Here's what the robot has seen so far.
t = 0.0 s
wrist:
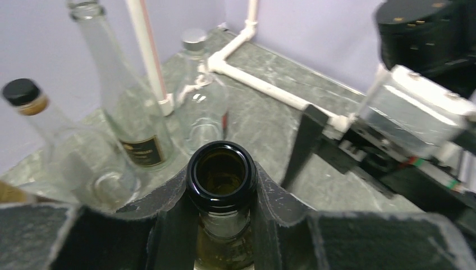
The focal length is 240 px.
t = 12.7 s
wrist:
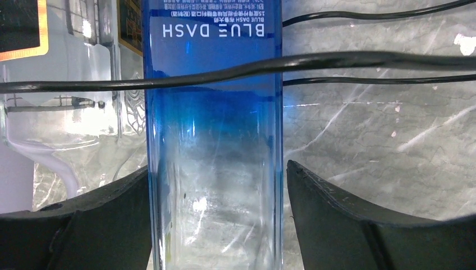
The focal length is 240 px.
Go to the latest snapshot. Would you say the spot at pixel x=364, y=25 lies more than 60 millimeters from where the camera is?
yes
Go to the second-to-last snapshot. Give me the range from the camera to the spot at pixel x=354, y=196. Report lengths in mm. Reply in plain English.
The estimated depth of the spot at pixel x=354, y=196 from the camera is 448 millimeters.
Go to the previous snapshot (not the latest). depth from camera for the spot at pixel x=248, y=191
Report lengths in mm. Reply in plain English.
Looking through the camera, the spot at pixel x=248, y=191 is about 105 millimeters away.
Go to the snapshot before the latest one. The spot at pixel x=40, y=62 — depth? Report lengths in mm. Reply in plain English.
The distance between the lens and the spot at pixel x=40, y=62 is 410 millimeters.
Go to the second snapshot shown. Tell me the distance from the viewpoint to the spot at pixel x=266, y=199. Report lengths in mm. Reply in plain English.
The camera depth at the spot at pixel x=266, y=199 is 108 millimeters.
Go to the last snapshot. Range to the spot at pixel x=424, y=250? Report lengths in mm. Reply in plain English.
Looking through the camera, the spot at pixel x=424, y=250 is about 44 millimeters away.
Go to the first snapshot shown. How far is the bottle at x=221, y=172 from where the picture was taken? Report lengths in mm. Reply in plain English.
Along the camera's viewing axis, the bottle at x=221, y=172 is 129 millimeters out.
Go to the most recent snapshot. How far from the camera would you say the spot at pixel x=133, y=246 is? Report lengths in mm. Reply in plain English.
In camera coordinates, the spot at pixel x=133, y=246 has a depth of 100 millimeters.
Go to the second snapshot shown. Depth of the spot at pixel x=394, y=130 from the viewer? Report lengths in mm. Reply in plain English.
The spot at pixel x=394, y=130 has a depth from the camera of 153 millimeters.
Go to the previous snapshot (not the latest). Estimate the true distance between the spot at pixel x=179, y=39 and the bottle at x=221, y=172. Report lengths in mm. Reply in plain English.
The spot at pixel x=179, y=39 and the bottle at x=221, y=172 sit about 611 millimeters from each other.
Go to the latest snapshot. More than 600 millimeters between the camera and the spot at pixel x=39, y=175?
no
